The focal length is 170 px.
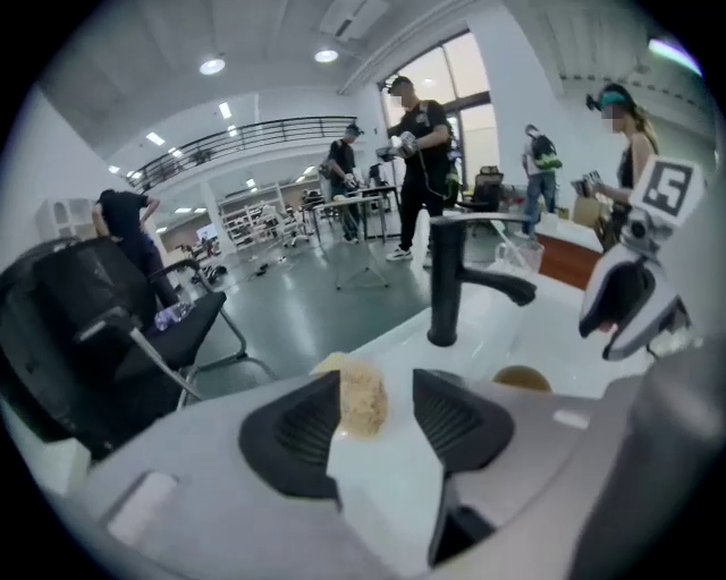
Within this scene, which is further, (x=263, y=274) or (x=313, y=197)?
(x=313, y=197)

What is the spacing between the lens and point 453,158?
1090 mm

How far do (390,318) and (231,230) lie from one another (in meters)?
6.43

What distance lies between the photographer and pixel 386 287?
1.39 meters

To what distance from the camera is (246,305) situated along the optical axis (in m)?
1.44

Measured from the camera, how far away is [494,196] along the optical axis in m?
2.25

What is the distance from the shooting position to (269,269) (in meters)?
2.25

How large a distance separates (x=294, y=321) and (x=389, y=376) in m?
1.10

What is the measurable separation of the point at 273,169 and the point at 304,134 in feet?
5.21

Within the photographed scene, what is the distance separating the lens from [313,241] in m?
3.24

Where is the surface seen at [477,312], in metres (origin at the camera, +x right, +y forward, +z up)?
(0.193, 0.286, -0.047)

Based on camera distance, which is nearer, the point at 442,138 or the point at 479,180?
the point at 442,138

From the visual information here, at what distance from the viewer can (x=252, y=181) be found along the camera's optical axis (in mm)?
4744

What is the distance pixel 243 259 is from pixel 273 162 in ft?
12.31

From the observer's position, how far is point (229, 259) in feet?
11.53

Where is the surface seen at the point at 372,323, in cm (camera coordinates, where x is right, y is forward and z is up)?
(0.3, 103.3, -22.5)

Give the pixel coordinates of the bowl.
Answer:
(522, 377)

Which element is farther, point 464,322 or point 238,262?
point 238,262

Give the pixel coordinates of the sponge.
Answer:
(360, 398)
